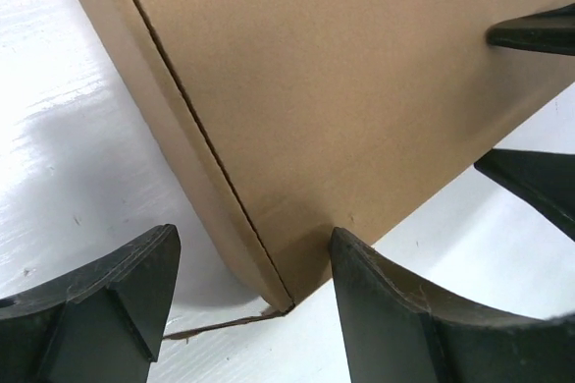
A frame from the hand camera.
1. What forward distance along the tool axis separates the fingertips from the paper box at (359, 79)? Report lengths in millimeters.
Approx. 44 mm.
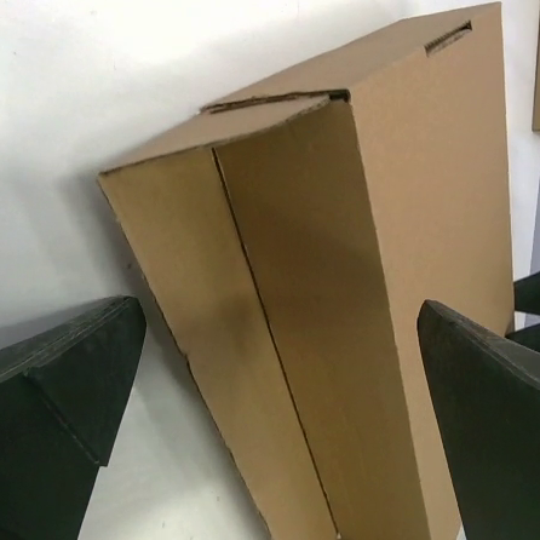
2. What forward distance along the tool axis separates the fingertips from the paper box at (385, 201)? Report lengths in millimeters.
Approx. 30 mm.
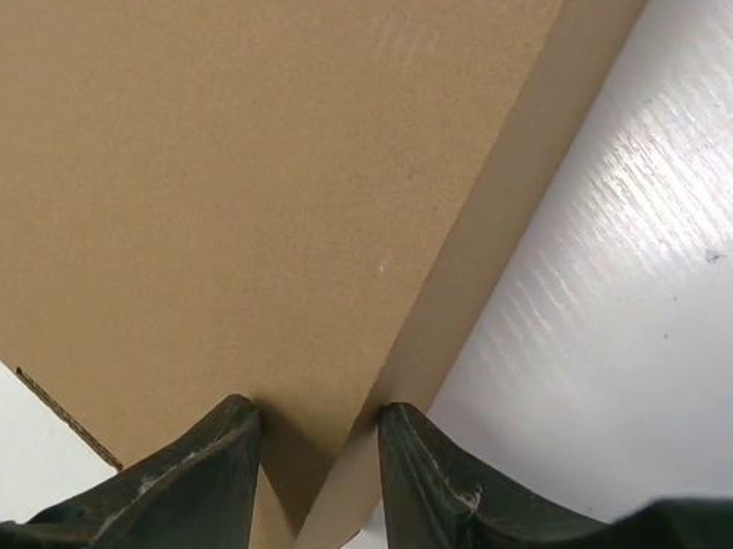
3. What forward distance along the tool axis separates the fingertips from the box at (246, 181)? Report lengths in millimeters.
Approx. 43 mm.
